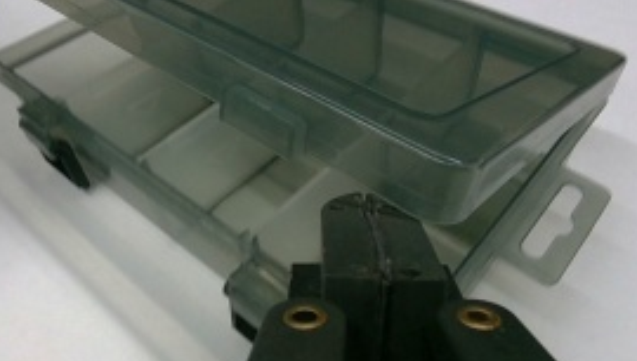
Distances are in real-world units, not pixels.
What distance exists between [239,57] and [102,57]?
161mm

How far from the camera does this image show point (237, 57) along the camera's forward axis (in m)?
0.09

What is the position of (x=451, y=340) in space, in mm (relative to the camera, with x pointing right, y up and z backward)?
(17, -21, -66)

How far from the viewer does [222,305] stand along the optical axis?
16.8 centimetres

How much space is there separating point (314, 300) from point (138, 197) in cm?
12.4

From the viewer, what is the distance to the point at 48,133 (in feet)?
0.61

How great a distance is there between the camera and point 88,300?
0.564 feet

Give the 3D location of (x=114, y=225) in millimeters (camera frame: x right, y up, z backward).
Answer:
(-77, -17, -194)

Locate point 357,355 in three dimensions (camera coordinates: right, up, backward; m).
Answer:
(0.006, -0.026, -0.076)

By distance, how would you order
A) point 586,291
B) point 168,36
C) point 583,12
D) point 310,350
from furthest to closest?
point 583,12 → point 586,291 → point 168,36 → point 310,350

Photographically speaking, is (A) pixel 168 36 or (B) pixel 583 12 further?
(B) pixel 583 12

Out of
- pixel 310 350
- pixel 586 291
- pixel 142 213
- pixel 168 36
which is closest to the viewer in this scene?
pixel 310 350

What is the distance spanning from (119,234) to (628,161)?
20.0 cm

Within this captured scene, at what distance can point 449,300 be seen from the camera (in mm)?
75

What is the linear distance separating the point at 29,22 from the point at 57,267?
0.19m

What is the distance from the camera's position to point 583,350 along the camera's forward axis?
151 mm

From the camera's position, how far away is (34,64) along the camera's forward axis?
8.42 inches

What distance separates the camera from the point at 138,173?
0.16 metres

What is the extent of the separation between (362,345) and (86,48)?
0.20 m

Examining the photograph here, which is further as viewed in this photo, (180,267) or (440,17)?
(440,17)

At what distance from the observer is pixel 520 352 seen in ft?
0.21

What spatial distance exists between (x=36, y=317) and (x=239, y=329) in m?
0.07

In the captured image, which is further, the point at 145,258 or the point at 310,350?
the point at 145,258
